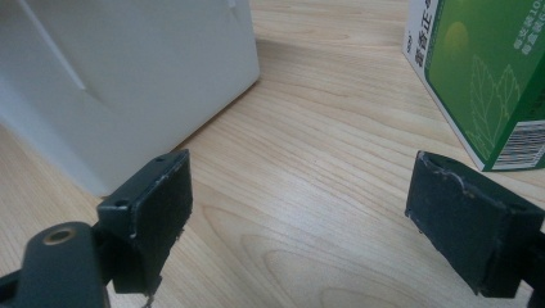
1. The green carton at (489, 70) — depth (centimetres)? Answer in JSON.
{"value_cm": 13}
2. Check whether the distance from the camera to pixel (364, 221) exceeds 6 centimetres. Answer in JSON.
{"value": true}
3. What's the camera's distance to pixel (254, 23) (centimetres)? Answer in JSON.
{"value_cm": 34}
4. Please tell me whether pixel (99, 151) or pixel (198, 175) is farther from the camera. Answer in JSON.
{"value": "pixel (198, 175)"}
5. Tell me the distance from the viewpoint to pixel (266, 90). In centimetres, please. Answer in JSON.
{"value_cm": 23}
